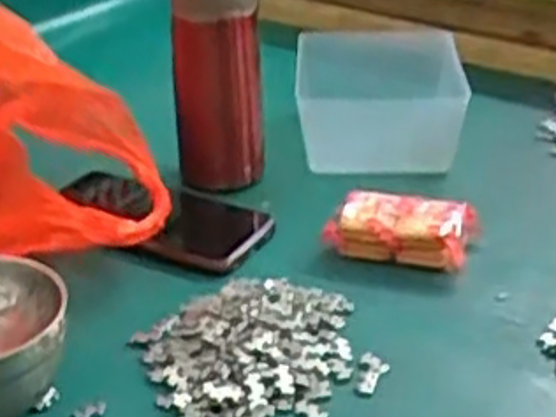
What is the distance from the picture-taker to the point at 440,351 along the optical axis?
605mm

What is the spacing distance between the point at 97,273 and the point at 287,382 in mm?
148

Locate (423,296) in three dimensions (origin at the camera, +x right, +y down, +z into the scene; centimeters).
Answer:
(9.0, 5.4, 65.4)

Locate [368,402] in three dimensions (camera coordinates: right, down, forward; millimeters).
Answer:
(49, 104, 566)

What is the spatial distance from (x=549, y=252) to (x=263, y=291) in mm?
185

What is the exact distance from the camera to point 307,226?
747 mm

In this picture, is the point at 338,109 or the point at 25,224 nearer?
the point at 25,224

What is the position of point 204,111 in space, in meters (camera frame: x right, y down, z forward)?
(-0.054, -0.072, 0.780)

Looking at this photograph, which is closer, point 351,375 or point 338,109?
point 351,375

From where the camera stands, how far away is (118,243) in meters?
0.65

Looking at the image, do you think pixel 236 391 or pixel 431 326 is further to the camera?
pixel 431 326

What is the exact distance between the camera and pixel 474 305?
0.64 m

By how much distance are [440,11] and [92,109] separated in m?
0.36

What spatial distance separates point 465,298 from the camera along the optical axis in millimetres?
646

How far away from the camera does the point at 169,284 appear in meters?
0.66

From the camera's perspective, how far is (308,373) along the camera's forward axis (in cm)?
57.1

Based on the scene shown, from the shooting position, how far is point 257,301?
0.62 meters

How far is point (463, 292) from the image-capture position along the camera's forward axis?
650mm

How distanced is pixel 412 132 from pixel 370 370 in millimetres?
239

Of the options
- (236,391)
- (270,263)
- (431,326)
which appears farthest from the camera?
(270,263)

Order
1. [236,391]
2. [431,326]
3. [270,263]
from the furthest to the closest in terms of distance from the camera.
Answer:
[270,263] → [431,326] → [236,391]

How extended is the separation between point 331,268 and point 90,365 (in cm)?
17.8

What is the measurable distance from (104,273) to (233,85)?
0.19m
